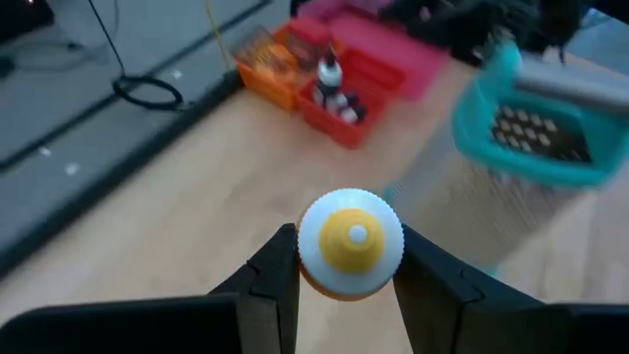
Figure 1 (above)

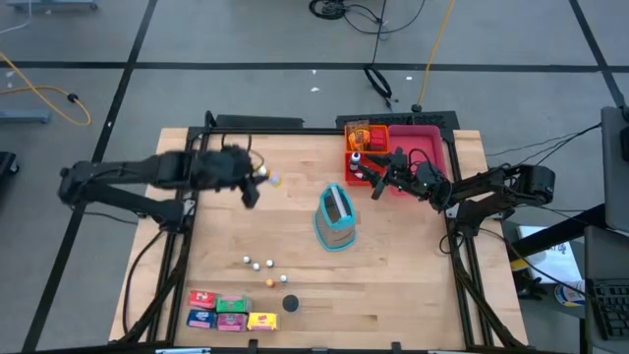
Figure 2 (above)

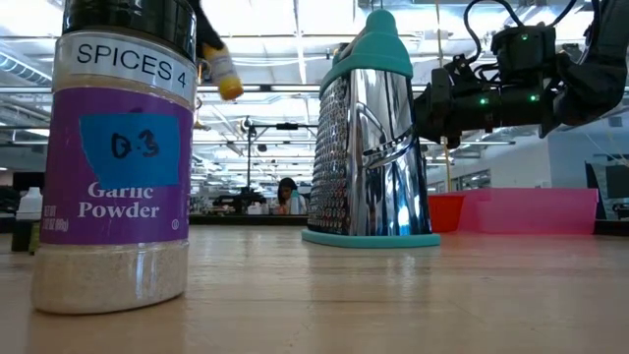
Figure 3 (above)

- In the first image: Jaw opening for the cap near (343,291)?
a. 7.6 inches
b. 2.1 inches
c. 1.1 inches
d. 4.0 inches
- c
